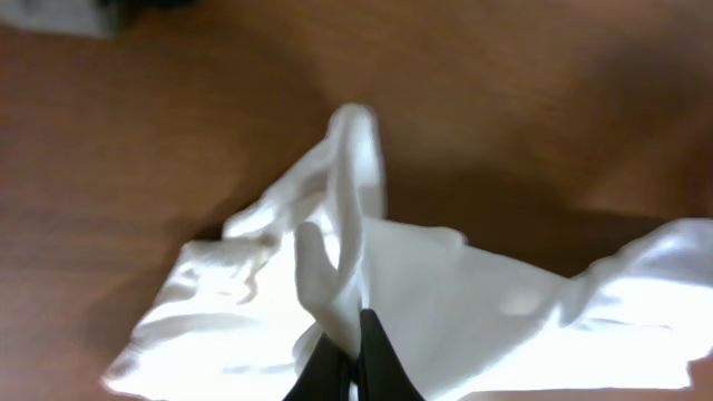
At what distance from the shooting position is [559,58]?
0.317 m

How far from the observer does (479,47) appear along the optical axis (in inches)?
11.24

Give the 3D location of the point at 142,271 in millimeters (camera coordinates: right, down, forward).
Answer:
(-136, 44, 227)

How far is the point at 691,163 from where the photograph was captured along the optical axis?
1.358 ft

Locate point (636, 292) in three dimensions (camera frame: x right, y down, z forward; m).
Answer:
(0.256, 0.083, 0.328)

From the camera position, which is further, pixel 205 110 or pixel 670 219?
pixel 670 219

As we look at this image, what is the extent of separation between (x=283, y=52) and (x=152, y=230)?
0.140 m

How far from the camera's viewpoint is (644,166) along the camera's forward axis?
38.5 cm

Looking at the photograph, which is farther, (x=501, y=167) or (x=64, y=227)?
(x=501, y=167)

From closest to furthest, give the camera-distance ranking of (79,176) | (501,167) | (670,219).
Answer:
(79,176) → (501,167) → (670,219)

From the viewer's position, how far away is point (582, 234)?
369 mm

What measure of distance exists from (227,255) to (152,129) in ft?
0.289

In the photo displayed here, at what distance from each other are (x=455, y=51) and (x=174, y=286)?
259 mm

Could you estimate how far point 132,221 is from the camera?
22.0 cm

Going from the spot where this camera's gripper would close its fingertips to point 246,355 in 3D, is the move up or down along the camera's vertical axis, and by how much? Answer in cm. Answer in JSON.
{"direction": "down", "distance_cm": 6.9}

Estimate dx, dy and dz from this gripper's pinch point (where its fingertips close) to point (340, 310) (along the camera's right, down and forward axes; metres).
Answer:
(-0.003, -0.008, -0.008)

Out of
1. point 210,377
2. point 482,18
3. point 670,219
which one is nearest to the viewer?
point 210,377

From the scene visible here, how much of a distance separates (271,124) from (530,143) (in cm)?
22.8

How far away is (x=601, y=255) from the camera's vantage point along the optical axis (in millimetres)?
386

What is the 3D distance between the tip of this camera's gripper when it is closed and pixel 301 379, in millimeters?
35

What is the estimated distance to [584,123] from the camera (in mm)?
341

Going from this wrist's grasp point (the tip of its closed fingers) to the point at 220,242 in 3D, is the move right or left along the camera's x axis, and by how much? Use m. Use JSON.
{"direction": "left", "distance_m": 0.087}

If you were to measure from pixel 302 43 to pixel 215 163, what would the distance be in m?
0.096

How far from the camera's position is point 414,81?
27.1 centimetres

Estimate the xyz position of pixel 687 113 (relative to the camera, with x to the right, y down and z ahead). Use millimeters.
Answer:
(364, -98, 395)

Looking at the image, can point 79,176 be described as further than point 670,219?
No

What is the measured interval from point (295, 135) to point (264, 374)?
0.543ft
